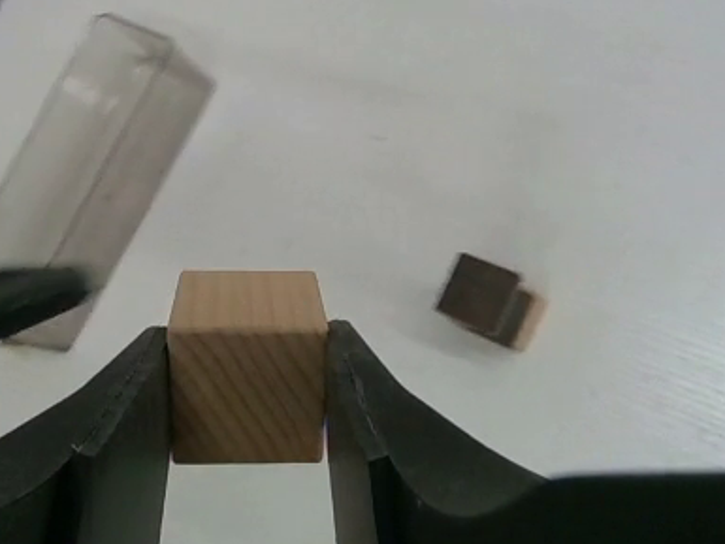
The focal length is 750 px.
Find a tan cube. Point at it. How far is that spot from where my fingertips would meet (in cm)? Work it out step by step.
Where the fingertips would meet: pixel (250, 339), depth ≈ 14.9 cm
Tan cube: pixel (245, 330), depth ≈ 13.6 cm
Ahead = object depth − fingertip depth = 13.6 − 14.9 = -1.3 cm
Right of the fingertips ≈ 0.0 cm
Down from the fingertips ≈ -0.3 cm
Straight-line distance = √(ahead² + right² + down²) = √((-1.3)² + 0.0² + (-0.3)²) = 1.3 cm
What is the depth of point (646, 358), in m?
0.375
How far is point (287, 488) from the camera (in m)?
0.438
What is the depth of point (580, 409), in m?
0.382
